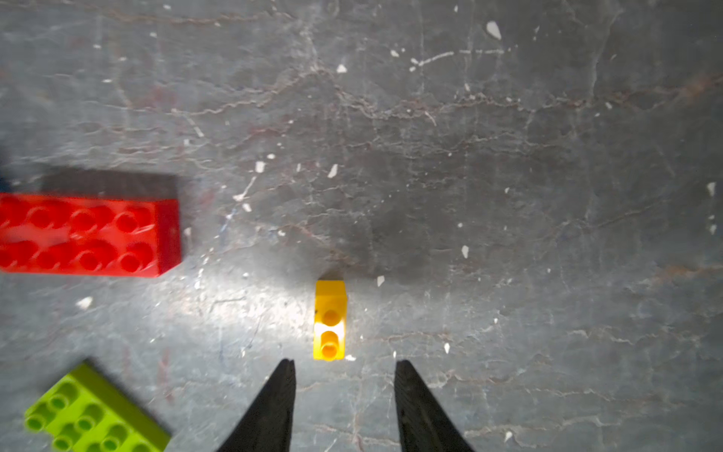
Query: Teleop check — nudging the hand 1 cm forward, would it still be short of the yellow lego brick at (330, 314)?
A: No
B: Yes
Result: B
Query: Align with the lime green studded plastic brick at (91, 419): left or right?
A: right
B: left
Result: B
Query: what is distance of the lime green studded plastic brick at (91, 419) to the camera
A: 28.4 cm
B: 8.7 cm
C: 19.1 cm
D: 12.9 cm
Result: D
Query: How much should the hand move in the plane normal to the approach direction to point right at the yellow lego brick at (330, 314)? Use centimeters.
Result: 1.0 cm to the left, then 0.0 cm up
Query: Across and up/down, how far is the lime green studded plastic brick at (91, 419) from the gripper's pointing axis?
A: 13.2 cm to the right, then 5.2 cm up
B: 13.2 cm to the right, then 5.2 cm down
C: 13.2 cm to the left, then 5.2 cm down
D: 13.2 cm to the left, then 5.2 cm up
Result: C
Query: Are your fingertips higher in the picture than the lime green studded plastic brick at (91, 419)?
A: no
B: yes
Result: B
